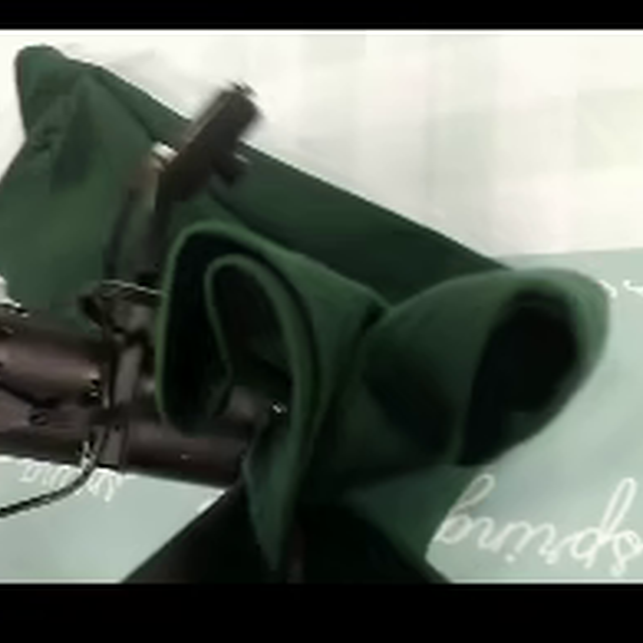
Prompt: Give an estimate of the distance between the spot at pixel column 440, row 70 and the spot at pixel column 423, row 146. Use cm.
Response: 4cm

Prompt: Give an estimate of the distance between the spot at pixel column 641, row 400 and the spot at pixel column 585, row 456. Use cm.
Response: 4cm

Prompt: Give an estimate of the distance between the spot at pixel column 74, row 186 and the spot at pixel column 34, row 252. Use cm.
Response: 5cm

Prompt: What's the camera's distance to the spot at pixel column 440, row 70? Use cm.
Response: 42cm

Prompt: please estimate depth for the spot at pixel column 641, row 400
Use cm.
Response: 36cm

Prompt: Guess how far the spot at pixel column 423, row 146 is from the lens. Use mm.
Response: 423mm

